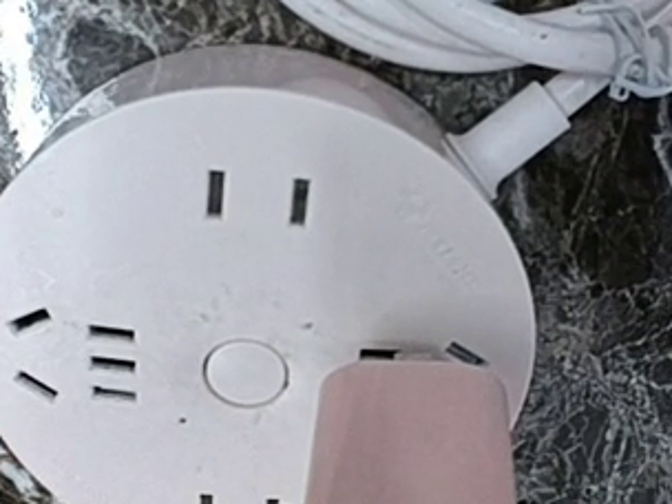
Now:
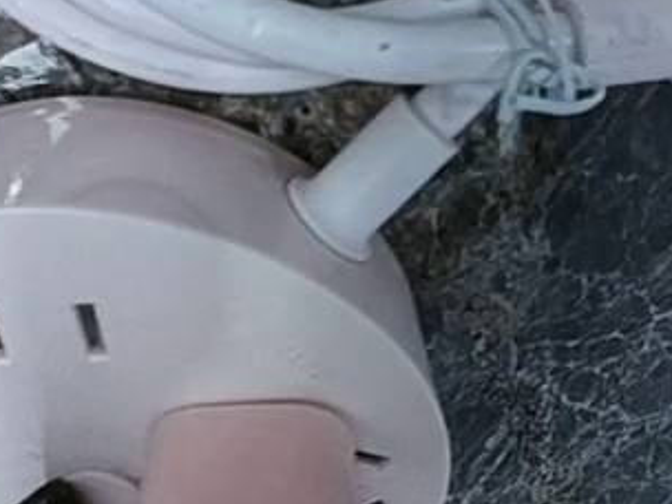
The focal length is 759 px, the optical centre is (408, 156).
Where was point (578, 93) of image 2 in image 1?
moved
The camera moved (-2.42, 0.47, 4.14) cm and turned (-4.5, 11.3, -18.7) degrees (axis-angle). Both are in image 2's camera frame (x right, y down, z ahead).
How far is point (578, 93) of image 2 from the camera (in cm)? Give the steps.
Match in image 1: it moved, so can't triangulate
Estimated depth ≈ 8.9 cm
